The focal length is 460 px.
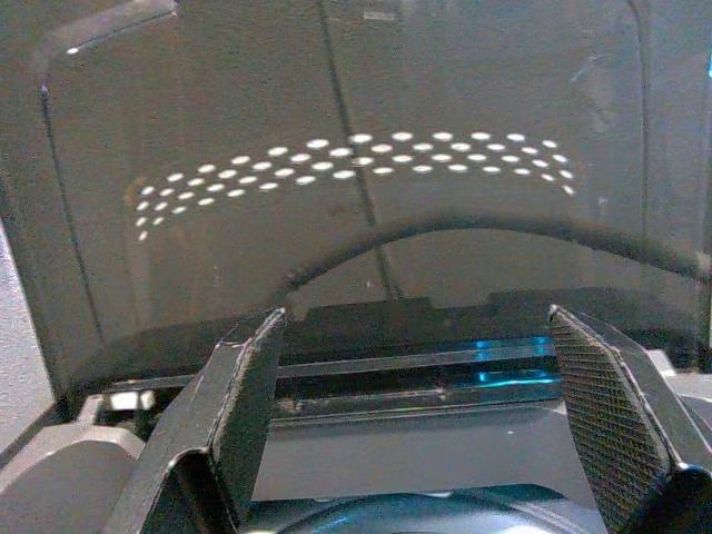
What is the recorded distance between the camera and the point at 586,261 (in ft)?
0.850

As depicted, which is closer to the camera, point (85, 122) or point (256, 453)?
point (256, 453)

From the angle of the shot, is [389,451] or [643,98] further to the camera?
[389,451]

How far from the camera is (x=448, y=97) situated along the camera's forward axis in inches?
9.41

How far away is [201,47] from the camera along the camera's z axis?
24.2cm

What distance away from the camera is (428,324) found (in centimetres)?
28.0

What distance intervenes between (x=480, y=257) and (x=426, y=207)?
43 millimetres

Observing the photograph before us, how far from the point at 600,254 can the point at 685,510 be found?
212 millimetres

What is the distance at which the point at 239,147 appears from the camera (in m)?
0.252

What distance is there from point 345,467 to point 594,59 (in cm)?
27.4

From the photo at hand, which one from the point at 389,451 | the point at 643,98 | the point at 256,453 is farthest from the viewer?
the point at 389,451

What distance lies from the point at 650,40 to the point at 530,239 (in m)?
0.113

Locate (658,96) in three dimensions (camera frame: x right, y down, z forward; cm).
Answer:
(15.2, -8.6, 23.0)

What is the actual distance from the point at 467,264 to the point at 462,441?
0.108 meters

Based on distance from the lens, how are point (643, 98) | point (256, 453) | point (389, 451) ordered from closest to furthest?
1. point (256, 453)
2. point (643, 98)
3. point (389, 451)

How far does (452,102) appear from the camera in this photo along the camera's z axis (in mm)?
240

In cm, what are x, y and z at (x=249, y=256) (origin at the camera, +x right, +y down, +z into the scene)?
(-6.7, -0.5, 27.1)

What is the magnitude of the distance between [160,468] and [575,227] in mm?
247

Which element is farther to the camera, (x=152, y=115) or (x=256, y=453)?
(x=152, y=115)

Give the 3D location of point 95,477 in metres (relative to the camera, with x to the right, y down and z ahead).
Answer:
(-0.155, 0.125, 0.261)

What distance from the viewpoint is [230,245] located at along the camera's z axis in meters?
0.269

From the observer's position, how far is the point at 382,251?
26.6 centimetres

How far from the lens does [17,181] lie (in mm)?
260
